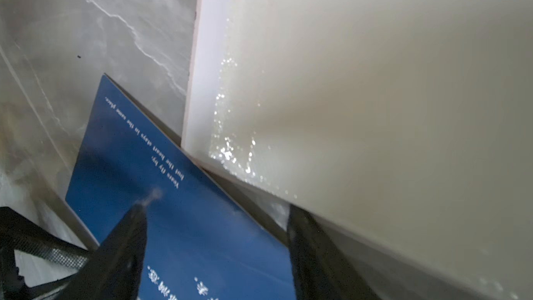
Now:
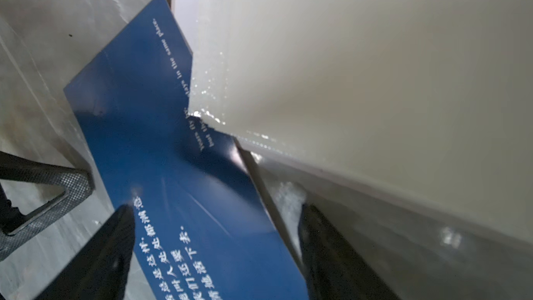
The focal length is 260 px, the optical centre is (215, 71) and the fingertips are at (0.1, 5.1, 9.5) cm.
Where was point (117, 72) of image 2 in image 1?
[128, 101]
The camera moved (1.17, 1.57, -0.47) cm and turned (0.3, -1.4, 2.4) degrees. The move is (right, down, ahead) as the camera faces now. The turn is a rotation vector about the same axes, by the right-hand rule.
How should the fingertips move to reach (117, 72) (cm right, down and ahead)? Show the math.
Same point in image 1: (128, 101)
Lens distortion: small, but non-square pixels can throw off triangulation
Estimated depth ≈ 13.6 cm
Right of the camera = (x − centre x) × depth / focal length = (117 − 215) × 13.6 / 260 = -5.1 cm
Down from the camera = (y − centre y) × depth / focal length = (72 − 71) × 13.6 / 260 = 0.1 cm
From the fingertips = (right, down, depth) − fingertips = (-5.1, 0.1, 13.6) − (0.1, 5.1, 9.5) = (-5.2, -5.0, 4.1) cm
Between the fingers? no
